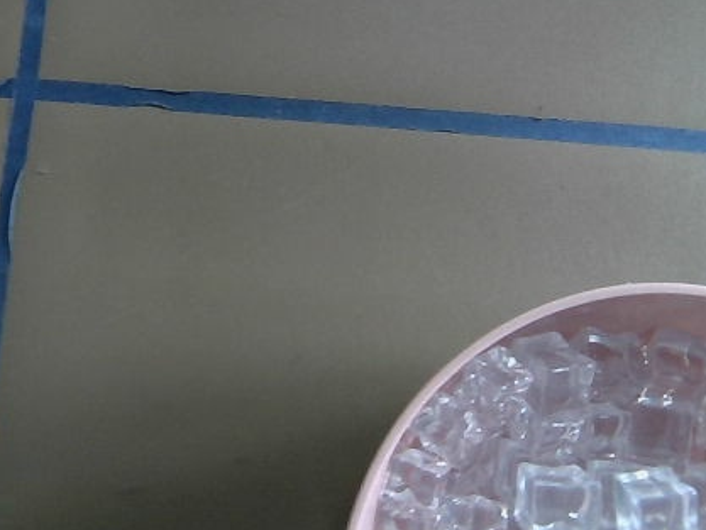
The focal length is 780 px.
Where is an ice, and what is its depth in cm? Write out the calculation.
Location: (656, 503)
Edge pixels: (616, 517), (697, 511)
Apparent size = sqrt((697 - 616)**2 + (517 - 511)**2) = 81 px
Real size ~ 3.0 cm
Depth = focal length * real size / apparent size = 780 * 3.0 / 81 = 28.9 cm
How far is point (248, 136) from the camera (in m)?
0.35
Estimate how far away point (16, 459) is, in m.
0.34
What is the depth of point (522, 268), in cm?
34.6
